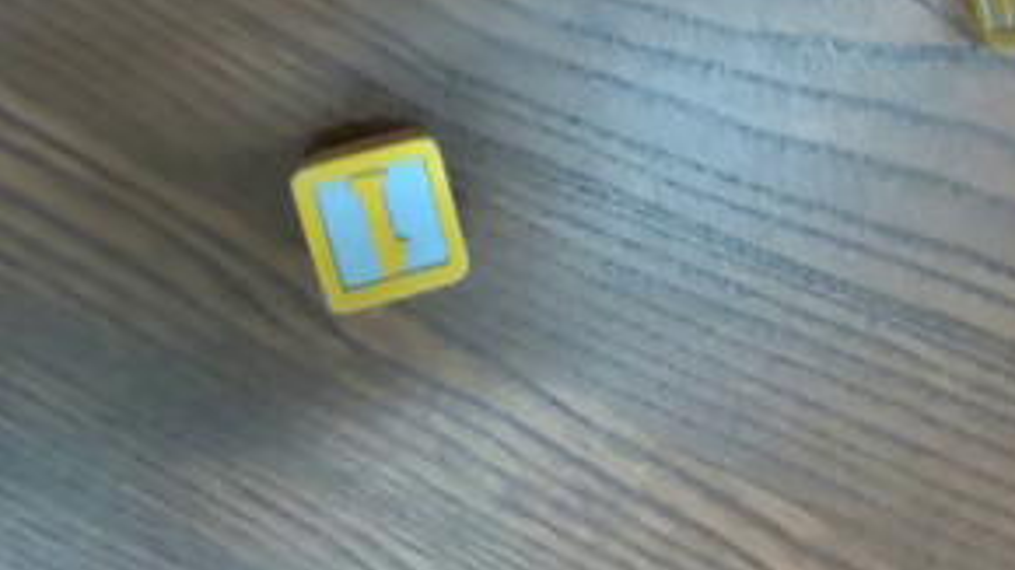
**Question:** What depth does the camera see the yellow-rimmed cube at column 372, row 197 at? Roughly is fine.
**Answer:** 0.23 m

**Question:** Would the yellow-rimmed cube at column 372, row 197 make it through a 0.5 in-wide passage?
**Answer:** nope

